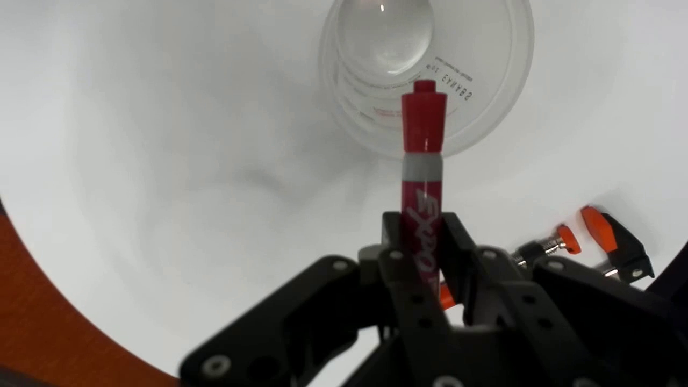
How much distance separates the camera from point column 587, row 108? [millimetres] 311 mm.
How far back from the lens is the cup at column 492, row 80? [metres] 0.188 m.
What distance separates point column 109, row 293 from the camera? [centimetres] 35.7 cm.
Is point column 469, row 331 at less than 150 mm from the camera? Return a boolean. True
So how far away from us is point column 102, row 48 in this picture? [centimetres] 25.6 cm.
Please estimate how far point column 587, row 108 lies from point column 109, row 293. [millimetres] 436 mm.
